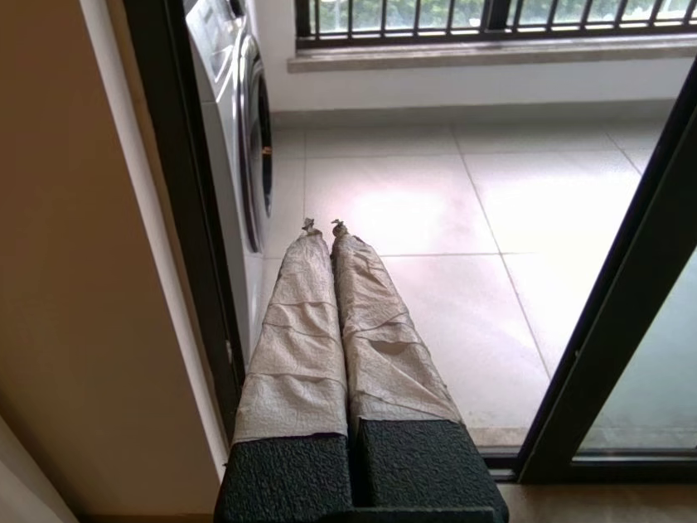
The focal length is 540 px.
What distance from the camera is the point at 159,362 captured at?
2.157ft

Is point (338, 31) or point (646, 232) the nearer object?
point (646, 232)

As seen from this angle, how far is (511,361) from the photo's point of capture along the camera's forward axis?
1.441 m

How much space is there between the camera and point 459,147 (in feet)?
7.037

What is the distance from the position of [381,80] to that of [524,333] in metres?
1.198

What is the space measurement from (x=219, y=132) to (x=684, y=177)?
648 mm

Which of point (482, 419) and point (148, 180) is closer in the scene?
point (148, 180)

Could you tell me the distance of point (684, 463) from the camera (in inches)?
45.42

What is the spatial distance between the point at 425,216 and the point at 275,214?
1.656 ft

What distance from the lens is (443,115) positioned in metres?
2.323

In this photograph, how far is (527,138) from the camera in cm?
218.5

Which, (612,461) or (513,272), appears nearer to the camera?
(612,461)

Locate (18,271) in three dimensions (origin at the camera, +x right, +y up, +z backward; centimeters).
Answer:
(-35.1, -1.0, -54.3)

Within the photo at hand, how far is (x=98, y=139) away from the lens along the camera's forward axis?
456 mm

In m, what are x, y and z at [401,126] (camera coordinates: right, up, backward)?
(0.209, 0.542, -2.256)

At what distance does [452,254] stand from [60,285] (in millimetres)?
1328

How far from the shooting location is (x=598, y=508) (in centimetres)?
113.5

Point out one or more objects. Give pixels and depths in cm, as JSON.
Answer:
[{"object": "jamb", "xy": [172, 205], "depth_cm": 60.8}, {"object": "door stile", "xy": [651, 238], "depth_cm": 72.4}]
